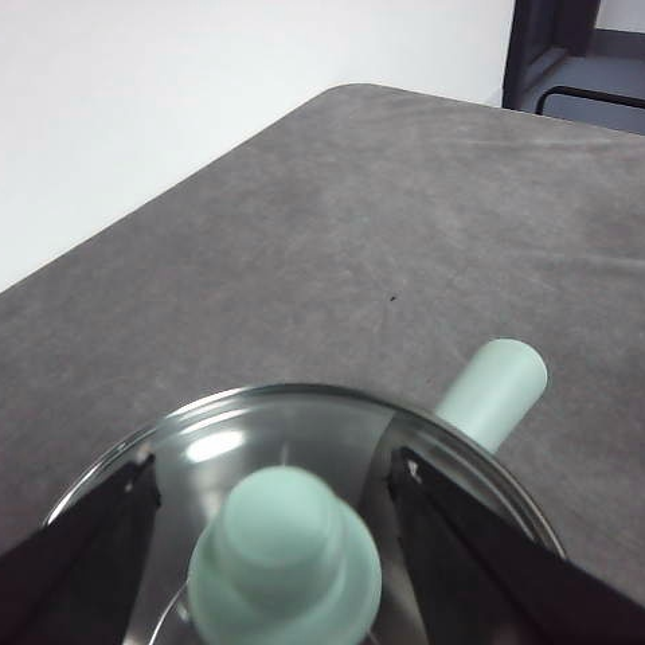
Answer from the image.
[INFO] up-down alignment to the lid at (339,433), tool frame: down by 0.044 m
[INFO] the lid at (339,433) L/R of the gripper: right
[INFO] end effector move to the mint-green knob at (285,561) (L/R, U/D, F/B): right by 0.002 m, then down by 0.027 m, then forward by 0.004 m
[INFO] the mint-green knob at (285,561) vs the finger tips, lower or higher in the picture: lower
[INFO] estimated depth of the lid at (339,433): 0.221 m
